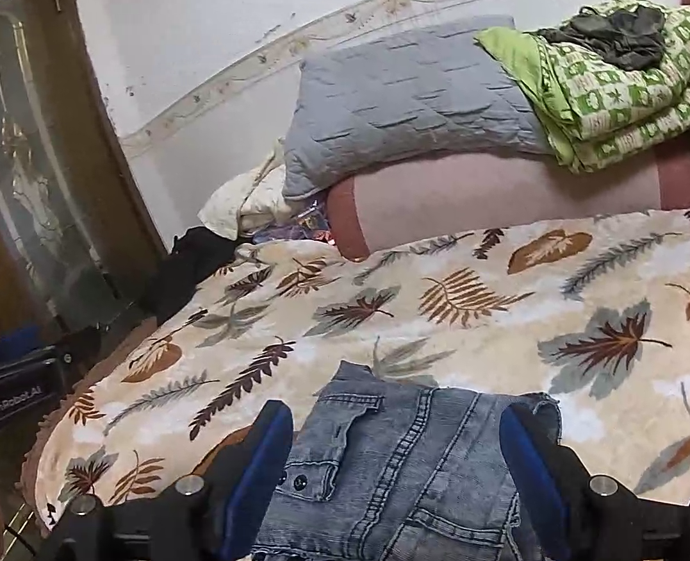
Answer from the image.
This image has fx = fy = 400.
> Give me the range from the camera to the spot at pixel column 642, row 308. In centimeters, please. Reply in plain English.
The depth is 36.9 cm.
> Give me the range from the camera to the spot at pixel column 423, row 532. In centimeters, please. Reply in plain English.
The depth is 21.2 cm.
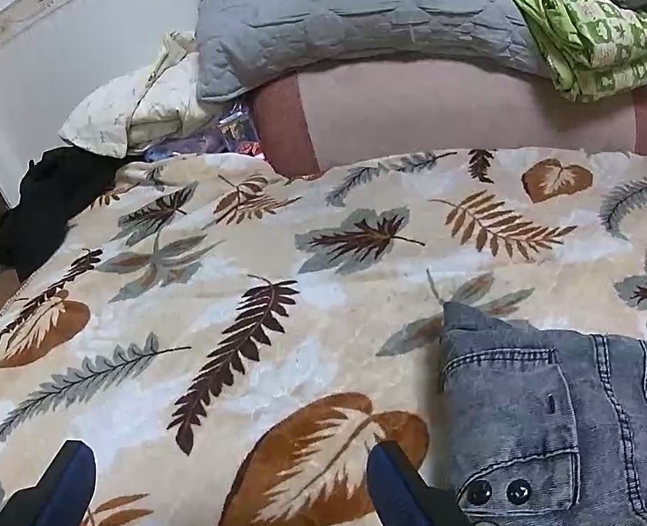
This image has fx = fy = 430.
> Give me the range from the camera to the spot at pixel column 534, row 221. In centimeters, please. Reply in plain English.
The depth is 49.7 cm.
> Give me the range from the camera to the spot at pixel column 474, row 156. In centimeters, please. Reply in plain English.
The depth is 66.9 cm.
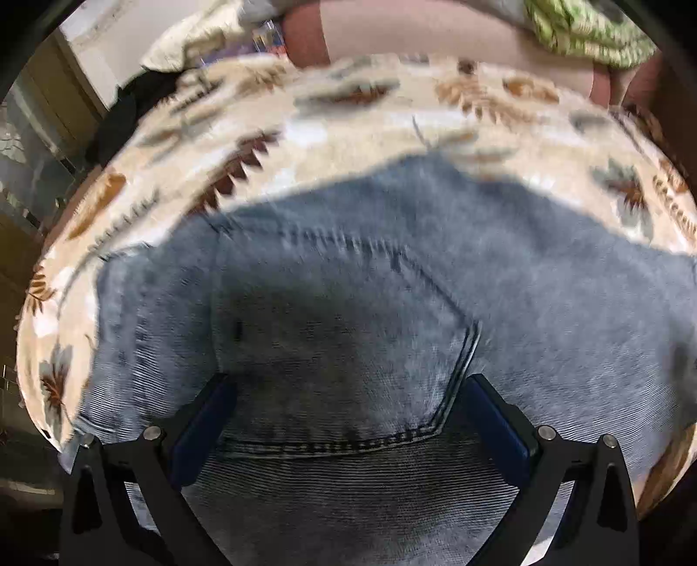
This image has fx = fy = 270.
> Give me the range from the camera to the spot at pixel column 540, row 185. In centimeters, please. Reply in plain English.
The depth is 18.2 cm.
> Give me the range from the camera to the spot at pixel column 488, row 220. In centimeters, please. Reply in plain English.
The depth is 14.7 cm.
